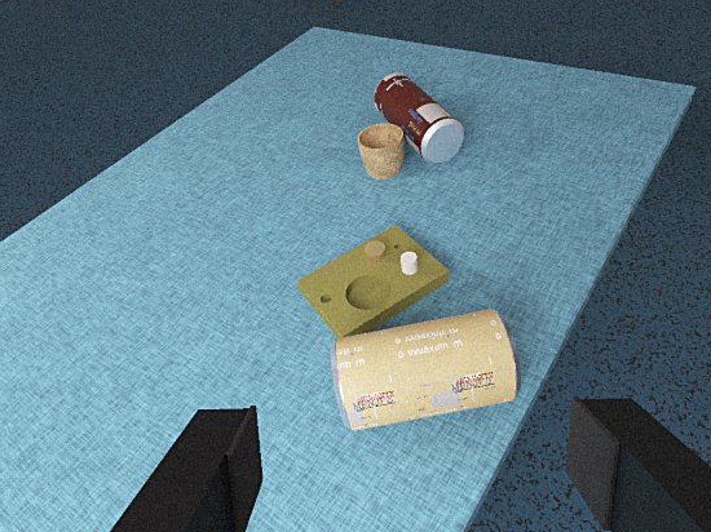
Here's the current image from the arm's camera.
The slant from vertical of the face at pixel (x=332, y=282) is 90 degrees.
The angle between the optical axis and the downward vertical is 44 degrees.
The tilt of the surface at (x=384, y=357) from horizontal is 8 degrees.
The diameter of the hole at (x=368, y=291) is 4.0 cm.
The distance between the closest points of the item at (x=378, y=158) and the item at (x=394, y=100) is 0.9 cm.
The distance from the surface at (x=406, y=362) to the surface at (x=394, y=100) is 36.6 cm.
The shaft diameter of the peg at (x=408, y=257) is 1.4 cm.
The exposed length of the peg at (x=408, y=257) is 1.5 cm.
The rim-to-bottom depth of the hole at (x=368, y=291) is 0.9 cm.
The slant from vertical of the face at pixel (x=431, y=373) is 52 degrees.
